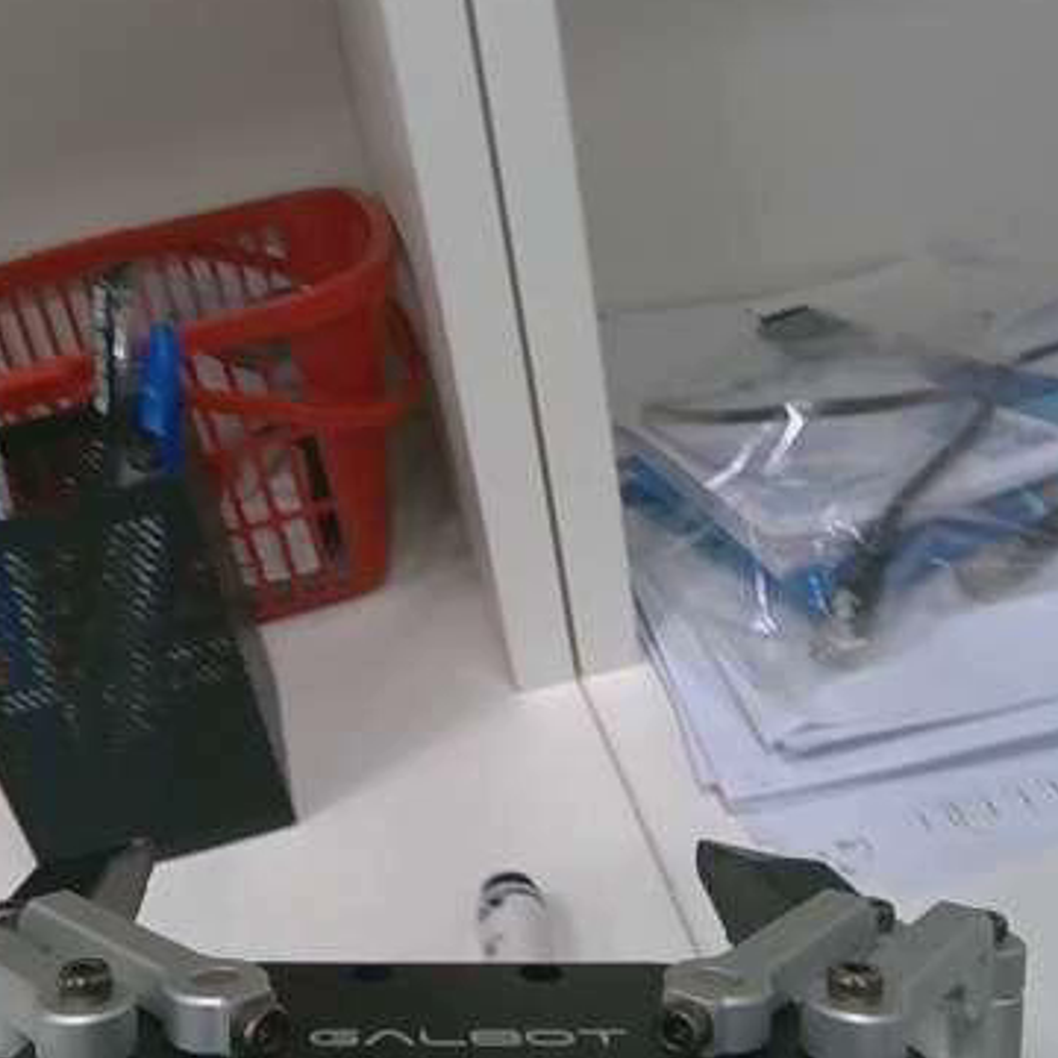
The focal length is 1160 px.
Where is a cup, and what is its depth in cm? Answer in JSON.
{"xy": [116, 671], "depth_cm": 28.6}
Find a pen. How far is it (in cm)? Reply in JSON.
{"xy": [506, 915], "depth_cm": 25.7}
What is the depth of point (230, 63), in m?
0.47
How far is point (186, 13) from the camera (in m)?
0.46
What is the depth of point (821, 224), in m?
0.53
